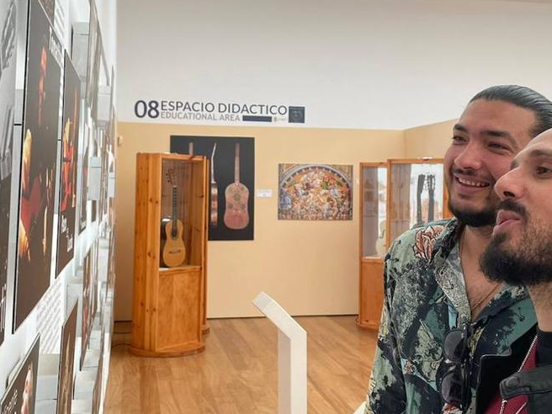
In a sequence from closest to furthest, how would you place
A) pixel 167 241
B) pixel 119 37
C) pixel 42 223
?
pixel 42 223
pixel 167 241
pixel 119 37

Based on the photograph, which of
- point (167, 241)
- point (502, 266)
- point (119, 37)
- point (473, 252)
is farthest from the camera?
point (119, 37)

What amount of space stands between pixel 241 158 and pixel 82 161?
8.19 meters

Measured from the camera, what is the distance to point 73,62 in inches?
66.5

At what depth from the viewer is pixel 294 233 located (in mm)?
10335

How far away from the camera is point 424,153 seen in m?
9.57

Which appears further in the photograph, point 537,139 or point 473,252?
point 473,252

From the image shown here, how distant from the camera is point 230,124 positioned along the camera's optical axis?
10.1 metres

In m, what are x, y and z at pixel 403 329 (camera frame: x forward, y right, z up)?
(2.02, 0.36, -0.35)

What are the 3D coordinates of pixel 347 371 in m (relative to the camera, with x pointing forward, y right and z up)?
(7.40, 0.74, -1.69)

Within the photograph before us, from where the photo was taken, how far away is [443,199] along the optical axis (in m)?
8.72

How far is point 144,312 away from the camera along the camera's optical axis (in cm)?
802

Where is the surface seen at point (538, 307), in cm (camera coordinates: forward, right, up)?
(151, 56, -21)

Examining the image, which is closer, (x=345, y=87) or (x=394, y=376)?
(x=394, y=376)

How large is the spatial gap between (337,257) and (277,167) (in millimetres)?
1604

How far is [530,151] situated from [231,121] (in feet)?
28.7

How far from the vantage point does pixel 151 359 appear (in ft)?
25.7

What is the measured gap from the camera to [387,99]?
10.5m

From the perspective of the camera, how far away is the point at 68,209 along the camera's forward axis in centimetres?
154

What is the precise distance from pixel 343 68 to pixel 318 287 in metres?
3.25

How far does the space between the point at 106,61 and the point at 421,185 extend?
18.9ft

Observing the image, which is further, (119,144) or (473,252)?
(119,144)

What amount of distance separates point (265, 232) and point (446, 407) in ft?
27.9
